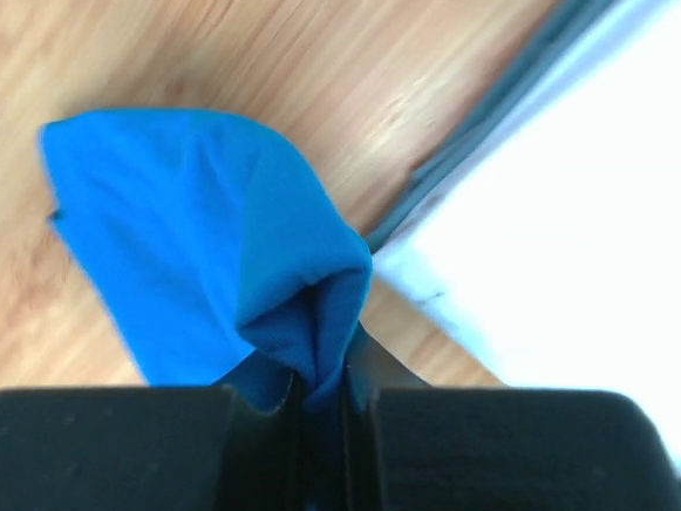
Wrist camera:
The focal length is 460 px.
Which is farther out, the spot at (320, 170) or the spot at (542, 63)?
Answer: spot at (320, 170)
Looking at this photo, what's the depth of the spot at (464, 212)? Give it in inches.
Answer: 8.7
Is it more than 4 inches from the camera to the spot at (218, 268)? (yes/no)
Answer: yes
